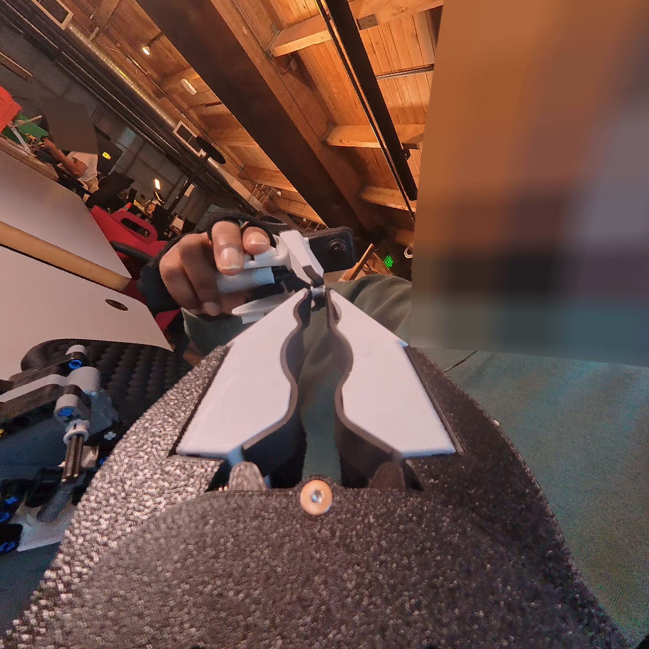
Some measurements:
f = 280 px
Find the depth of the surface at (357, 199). Somewhere near 4.896 metres.
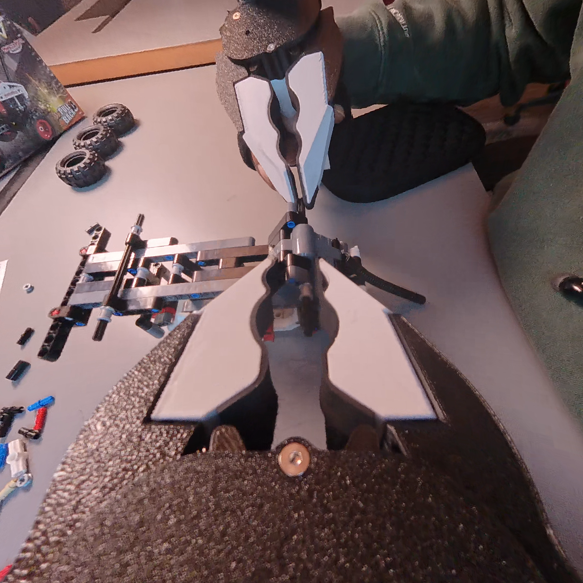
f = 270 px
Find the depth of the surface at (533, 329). Somewhere near 0.174 metres.
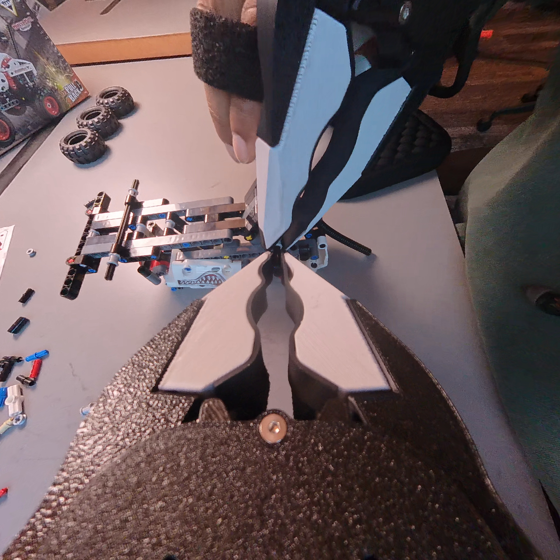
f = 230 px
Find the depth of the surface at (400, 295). Somewhere near 0.213 metres.
